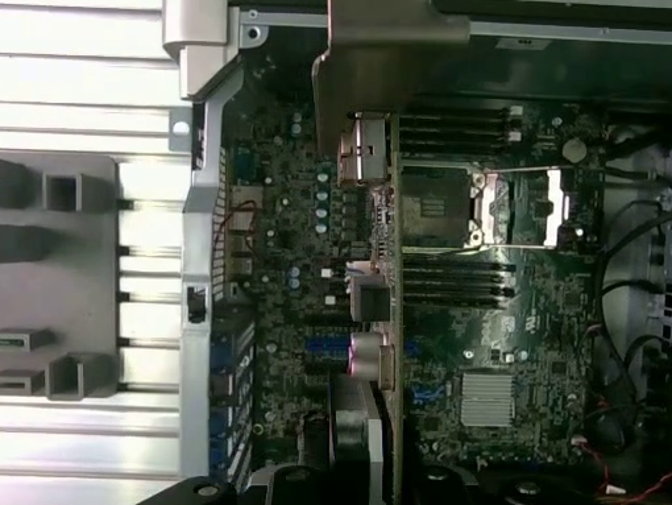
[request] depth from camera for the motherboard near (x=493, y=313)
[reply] 43 cm
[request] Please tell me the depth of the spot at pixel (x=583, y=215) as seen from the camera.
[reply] 43 cm
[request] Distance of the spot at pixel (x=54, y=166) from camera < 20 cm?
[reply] No
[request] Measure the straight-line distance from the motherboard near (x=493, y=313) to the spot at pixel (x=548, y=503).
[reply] 35 cm
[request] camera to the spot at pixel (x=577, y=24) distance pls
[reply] 28 cm
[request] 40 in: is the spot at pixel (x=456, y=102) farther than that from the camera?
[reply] No
